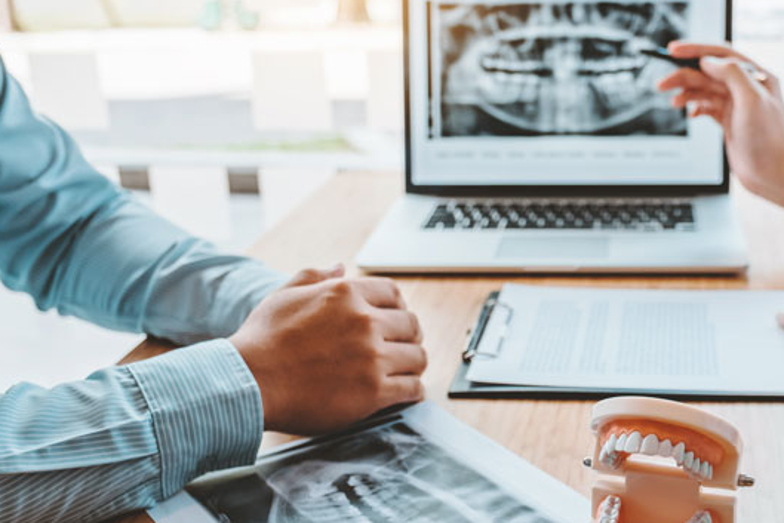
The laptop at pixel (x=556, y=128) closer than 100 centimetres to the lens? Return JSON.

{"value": false}

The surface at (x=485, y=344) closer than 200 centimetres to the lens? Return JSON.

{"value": true}

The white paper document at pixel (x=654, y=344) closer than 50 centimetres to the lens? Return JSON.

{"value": false}

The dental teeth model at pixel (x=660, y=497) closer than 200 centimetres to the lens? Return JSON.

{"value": true}

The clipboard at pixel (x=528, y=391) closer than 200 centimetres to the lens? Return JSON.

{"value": true}

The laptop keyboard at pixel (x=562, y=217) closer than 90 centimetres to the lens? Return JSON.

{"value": false}

